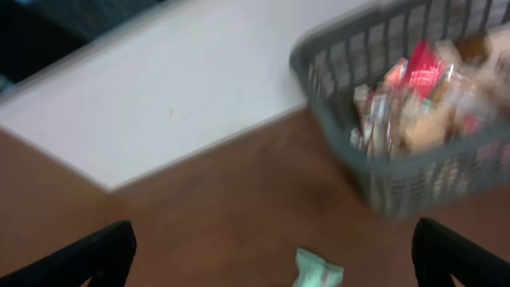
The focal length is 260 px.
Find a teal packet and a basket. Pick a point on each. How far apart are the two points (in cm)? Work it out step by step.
Teal packet: at (321, 274), depth ≈ 43.7 cm
Basket: at (344, 58), depth ≈ 47.6 cm
Difference in the image plane ≈ 38.2 cm
Depth difference = 47.6 - 43.7 = 3.9 cm
Straight-line distance = √(difference in the image plane² + depth difference²) = √(38.2² + 3.9²) = 38.4 cm
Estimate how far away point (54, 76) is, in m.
0.56
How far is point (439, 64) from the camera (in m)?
0.43
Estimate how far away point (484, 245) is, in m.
0.41
